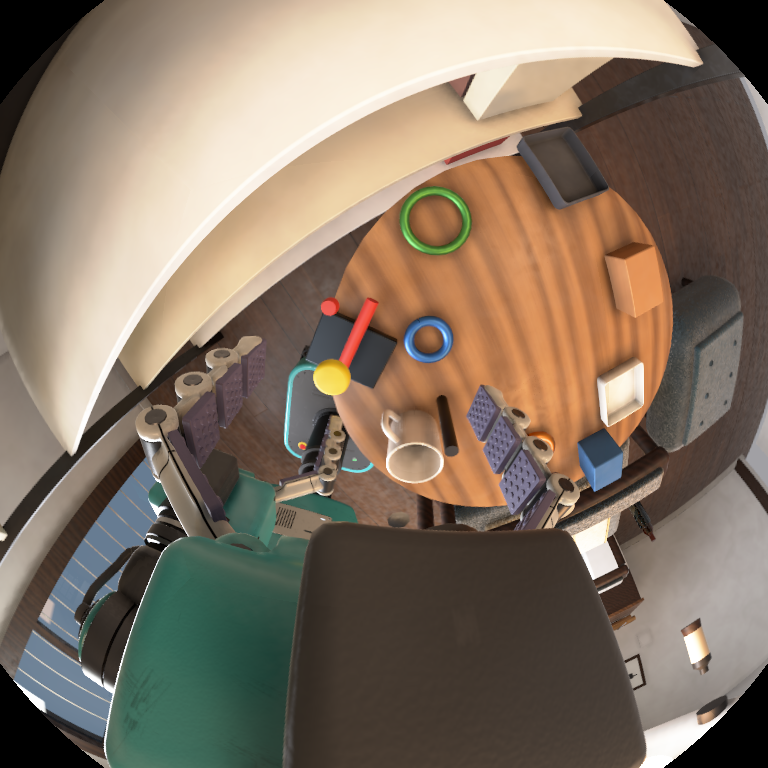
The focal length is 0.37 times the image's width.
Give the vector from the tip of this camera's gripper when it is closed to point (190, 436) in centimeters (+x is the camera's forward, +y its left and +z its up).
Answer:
(-7.3, 5.6, -1.9)

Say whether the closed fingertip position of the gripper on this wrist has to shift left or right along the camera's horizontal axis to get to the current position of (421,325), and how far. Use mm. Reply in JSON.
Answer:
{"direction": "right", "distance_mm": 60}

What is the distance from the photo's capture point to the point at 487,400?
142 mm

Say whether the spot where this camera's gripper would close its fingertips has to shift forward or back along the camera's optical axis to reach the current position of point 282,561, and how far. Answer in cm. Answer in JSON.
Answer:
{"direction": "back", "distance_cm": 11.2}

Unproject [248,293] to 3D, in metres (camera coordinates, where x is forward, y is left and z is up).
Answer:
(1.028, 0.547, 0.365)

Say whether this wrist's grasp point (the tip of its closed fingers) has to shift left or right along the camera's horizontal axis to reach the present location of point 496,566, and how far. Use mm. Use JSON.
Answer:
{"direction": "right", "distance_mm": 16}

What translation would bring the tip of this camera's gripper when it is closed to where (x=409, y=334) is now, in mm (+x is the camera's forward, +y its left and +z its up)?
(262, -43, 70)

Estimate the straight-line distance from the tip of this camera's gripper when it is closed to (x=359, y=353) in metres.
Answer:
0.284

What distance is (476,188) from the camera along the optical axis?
1.034ft

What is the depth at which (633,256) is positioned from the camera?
27.9 cm

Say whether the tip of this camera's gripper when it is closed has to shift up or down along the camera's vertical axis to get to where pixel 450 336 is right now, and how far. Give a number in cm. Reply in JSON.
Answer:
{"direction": "up", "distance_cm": 6.8}

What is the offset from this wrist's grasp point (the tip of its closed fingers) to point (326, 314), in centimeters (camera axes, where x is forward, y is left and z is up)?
(21.6, 7.0, 9.0)

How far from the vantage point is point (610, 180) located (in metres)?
0.811

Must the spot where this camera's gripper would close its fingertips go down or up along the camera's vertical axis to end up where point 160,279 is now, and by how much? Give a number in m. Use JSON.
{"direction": "up", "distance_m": 0.114}

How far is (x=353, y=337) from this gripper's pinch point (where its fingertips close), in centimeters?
25.5

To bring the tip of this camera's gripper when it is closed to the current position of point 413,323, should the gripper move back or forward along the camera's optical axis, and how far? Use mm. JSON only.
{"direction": "forward", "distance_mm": 256}

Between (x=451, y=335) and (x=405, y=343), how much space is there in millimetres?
69

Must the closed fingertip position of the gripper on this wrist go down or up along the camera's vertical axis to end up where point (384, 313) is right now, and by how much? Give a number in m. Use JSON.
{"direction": "up", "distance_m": 0.102}

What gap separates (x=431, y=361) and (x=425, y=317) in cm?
6.9

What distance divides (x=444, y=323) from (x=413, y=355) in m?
0.067
